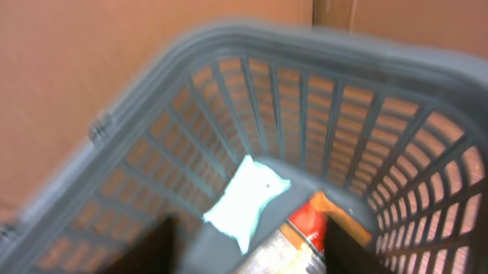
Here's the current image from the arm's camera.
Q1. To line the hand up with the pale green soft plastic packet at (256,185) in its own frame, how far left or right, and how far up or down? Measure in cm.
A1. Move 1.9 centimeters to the right and 18.4 centimeters down.

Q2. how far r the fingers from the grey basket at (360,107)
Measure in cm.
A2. Distance is 18.3 centimeters.

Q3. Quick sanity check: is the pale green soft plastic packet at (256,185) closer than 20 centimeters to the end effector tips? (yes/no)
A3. No.

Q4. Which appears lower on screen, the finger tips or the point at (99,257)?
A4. The point at (99,257) is lower in the frame.

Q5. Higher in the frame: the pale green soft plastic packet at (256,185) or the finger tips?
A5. The pale green soft plastic packet at (256,185) is higher in the frame.

